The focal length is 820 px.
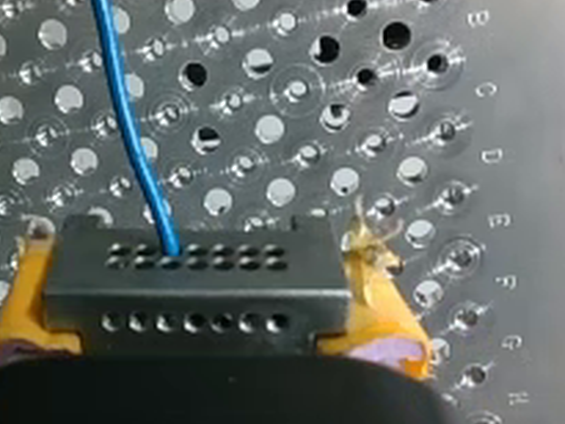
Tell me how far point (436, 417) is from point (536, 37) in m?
0.18

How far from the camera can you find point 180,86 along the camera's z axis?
251 millimetres

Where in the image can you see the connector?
(191, 282)

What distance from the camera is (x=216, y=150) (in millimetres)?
257

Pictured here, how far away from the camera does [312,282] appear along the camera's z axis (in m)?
0.12

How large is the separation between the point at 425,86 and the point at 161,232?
145 millimetres

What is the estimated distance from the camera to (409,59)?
0.25 metres

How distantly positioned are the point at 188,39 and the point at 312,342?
0.15 meters

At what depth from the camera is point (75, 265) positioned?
0.12 m

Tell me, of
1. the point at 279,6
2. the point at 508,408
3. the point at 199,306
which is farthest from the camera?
the point at 508,408

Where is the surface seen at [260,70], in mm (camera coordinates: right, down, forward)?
(-7, -43, 249)

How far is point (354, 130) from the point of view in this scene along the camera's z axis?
0.25 meters

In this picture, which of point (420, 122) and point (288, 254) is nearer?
point (288, 254)

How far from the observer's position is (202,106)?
0.25 m

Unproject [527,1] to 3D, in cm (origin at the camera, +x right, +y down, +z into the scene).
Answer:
(6.8, -5.9, 24.0)

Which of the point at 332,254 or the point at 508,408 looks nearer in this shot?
the point at 332,254

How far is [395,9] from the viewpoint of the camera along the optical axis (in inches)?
9.53

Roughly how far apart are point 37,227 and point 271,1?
0.10 meters
